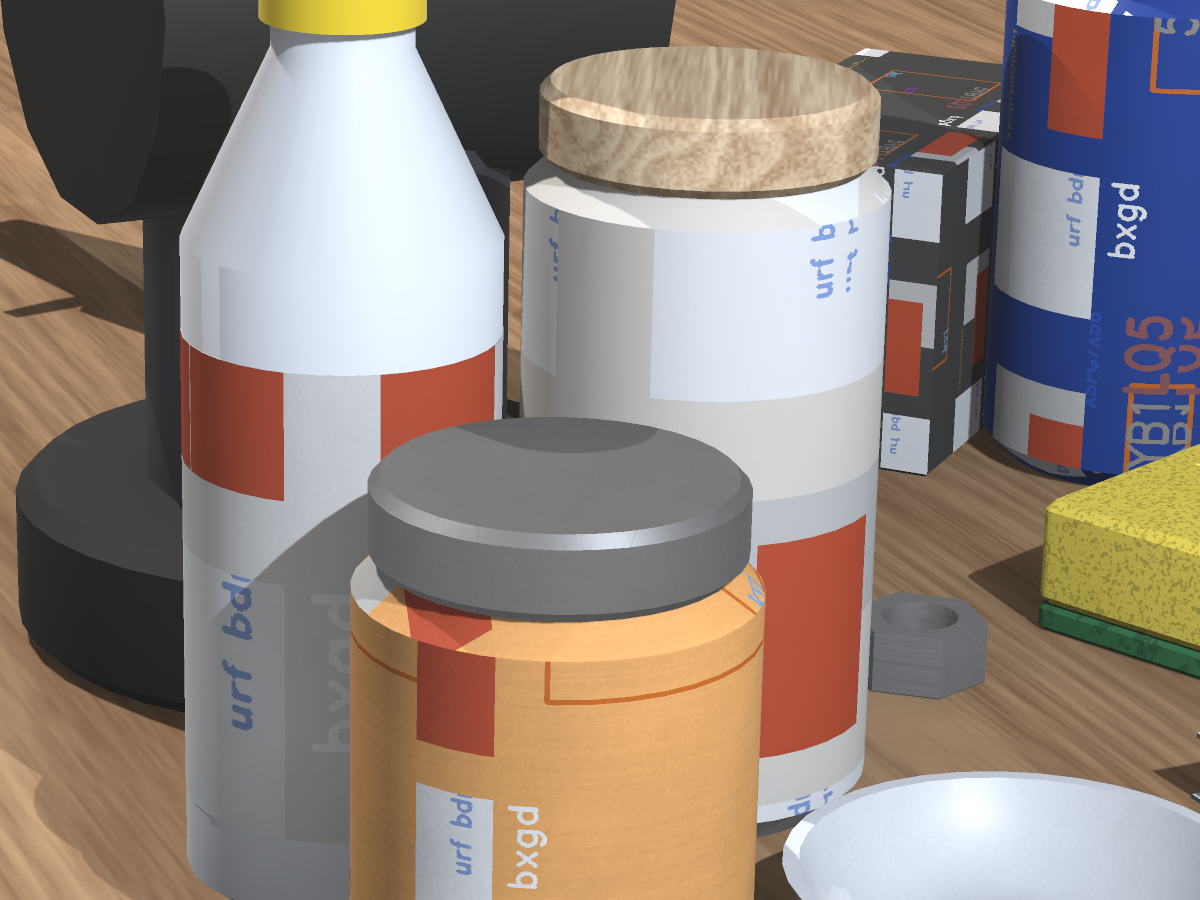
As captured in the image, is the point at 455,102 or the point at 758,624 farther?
the point at 455,102

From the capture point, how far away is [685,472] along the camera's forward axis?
64.4 cm

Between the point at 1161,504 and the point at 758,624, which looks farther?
the point at 1161,504

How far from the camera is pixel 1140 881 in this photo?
0.711m

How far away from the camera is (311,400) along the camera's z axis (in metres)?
0.677

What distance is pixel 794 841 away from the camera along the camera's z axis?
0.696m

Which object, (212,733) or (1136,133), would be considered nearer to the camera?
(212,733)

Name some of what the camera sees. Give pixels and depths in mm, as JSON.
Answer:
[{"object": "nut", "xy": [925, 646], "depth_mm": 814}]

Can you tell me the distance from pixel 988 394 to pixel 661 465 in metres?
0.335

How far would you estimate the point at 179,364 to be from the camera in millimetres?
809

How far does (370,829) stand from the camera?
644 mm

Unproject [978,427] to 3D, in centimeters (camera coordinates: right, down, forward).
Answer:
(9.7, -0.6, 98.8)

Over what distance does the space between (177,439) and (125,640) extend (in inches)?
1.82

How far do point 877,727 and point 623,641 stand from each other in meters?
0.192

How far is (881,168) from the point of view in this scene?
93.6 cm

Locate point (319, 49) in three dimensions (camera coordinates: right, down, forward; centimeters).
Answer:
(-4.9, -7.0, 67.4)

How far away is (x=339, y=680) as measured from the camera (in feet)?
2.277

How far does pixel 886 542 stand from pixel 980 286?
0.093m
